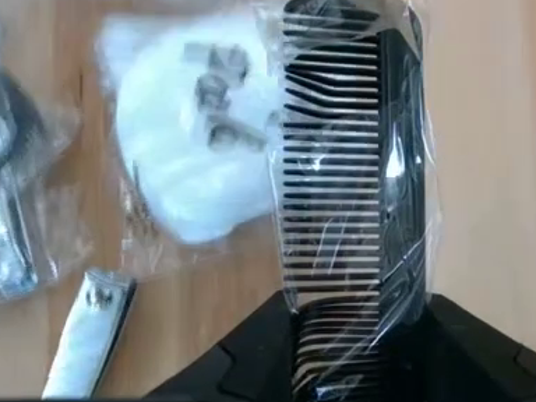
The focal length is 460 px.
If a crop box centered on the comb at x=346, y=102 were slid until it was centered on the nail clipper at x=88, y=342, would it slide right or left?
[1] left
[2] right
1
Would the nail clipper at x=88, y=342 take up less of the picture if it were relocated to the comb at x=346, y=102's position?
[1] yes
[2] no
2
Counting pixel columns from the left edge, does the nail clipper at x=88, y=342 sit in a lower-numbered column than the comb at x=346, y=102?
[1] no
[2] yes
2
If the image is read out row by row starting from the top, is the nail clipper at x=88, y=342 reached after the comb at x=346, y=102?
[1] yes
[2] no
1
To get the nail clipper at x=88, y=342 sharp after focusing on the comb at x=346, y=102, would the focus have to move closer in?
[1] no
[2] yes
1
